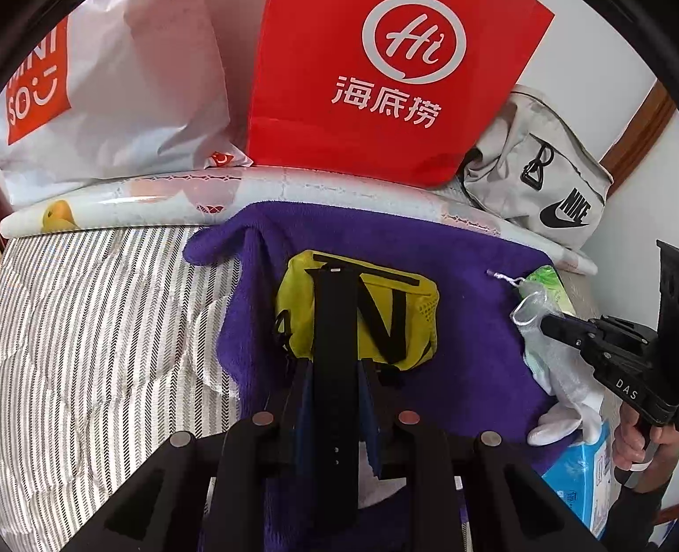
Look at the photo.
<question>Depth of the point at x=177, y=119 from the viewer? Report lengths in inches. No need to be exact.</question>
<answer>Close to 6 inches.</answer>
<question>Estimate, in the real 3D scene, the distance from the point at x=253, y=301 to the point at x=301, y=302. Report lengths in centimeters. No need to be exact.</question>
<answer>My estimate is 3 centimeters.</answer>
